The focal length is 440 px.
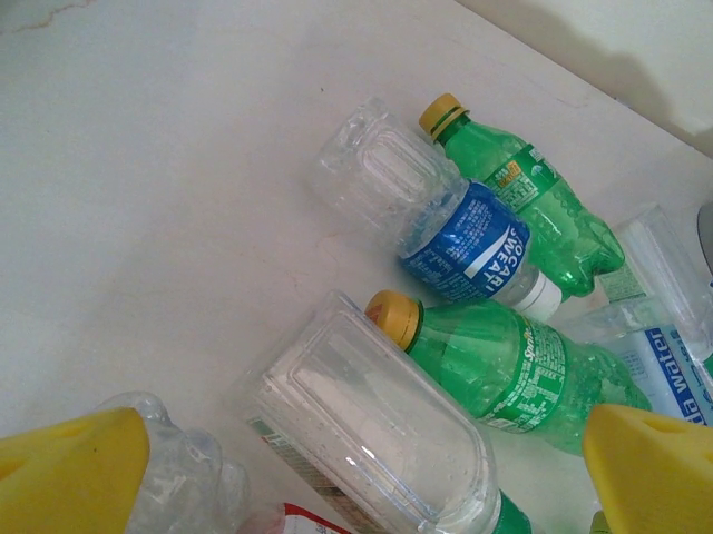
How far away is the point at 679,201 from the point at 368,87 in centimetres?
39.8

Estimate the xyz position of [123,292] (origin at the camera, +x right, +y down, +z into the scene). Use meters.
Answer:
(-0.103, 0.011, 0.192)

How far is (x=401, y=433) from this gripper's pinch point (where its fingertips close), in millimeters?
76

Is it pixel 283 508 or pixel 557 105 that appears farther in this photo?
pixel 557 105

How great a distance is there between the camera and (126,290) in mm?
193

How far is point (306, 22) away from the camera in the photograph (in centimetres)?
32.7

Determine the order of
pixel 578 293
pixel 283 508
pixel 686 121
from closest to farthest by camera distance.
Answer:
pixel 283 508 < pixel 578 293 < pixel 686 121

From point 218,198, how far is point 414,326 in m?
0.123

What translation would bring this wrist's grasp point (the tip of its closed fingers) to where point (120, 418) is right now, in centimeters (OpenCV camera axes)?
(-4.8, -0.5, -0.8)

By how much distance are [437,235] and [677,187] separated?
1.449 ft

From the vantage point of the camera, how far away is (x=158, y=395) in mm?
182

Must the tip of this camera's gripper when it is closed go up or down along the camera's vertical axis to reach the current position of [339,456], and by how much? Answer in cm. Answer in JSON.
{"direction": "down", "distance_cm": 3.2}

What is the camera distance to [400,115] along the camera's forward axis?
32.9 centimetres

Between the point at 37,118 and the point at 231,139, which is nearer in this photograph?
the point at 37,118

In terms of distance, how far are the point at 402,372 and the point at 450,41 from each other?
1.165ft

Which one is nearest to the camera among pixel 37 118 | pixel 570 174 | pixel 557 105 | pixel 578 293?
pixel 37 118

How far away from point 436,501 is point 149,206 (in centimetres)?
18.4

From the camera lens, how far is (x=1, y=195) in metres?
0.186

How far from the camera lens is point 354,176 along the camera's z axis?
227mm

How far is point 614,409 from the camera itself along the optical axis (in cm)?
8.5

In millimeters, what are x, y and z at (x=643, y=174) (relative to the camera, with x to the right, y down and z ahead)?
(317, -102, 480)

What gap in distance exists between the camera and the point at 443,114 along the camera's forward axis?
0.961 ft

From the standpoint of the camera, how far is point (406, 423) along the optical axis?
0.165 m

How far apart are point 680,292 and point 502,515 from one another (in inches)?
8.62

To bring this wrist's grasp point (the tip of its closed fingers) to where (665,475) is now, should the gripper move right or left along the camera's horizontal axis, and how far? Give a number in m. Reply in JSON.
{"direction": "right", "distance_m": 0.048}

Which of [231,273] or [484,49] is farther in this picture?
[484,49]

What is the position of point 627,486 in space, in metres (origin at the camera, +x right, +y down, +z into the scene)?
(0.050, 0.041, 0.080)
